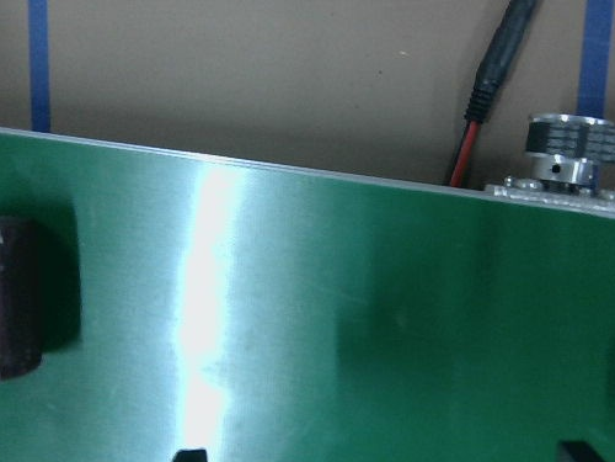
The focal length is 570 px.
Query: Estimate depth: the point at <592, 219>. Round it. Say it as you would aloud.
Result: Six inches
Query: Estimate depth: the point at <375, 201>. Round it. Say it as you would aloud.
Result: Seven inches
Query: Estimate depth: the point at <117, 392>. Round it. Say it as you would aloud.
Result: Eight inches
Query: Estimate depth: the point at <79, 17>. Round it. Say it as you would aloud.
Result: Ten inches
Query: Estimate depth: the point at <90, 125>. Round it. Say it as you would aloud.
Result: Eleven inches
